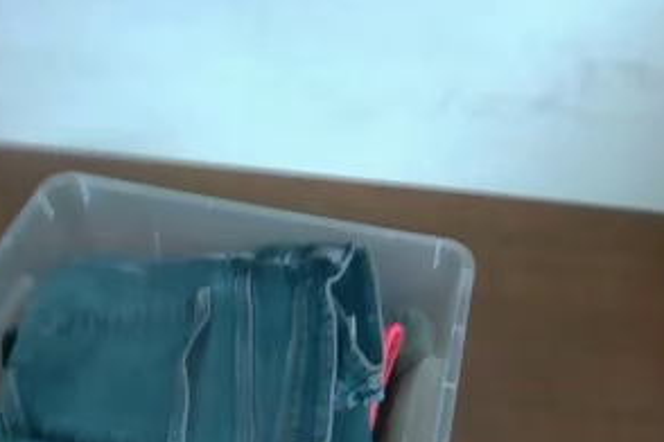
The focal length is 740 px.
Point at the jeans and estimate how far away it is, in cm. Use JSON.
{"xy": [195, 384], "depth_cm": 55.8}
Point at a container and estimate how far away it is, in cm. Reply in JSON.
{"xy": [89, 215], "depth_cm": 69.0}
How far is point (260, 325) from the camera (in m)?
0.588
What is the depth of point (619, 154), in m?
0.798
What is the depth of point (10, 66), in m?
0.827
